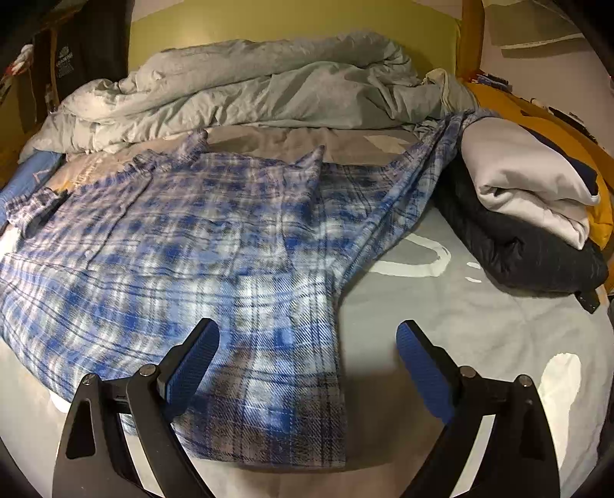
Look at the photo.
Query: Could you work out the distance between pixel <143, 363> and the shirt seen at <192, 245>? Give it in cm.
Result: Somewhere around 13.0 cm.
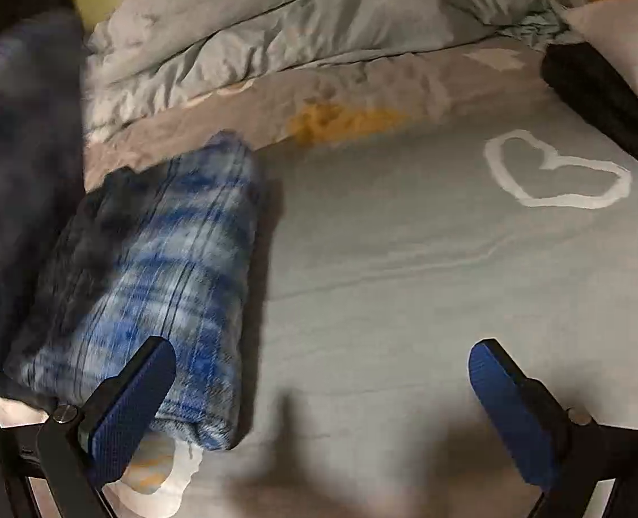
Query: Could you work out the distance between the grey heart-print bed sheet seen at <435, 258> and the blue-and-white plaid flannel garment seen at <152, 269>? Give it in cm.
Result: Somewhere around 18.1 cm.
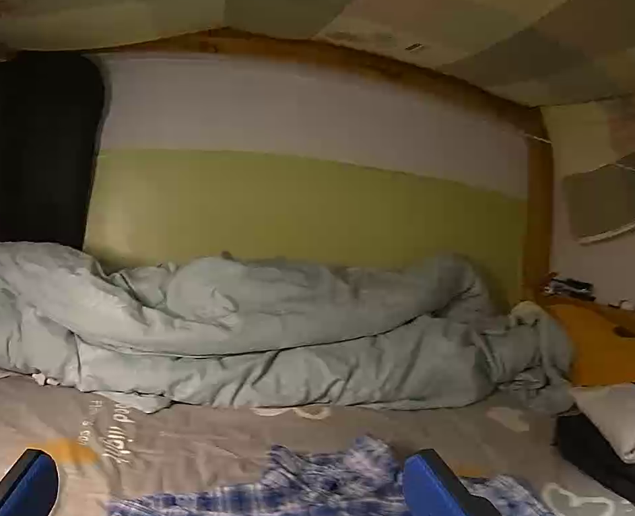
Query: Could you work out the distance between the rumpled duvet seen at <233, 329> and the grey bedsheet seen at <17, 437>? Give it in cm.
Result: Somewhere around 42.7 cm.
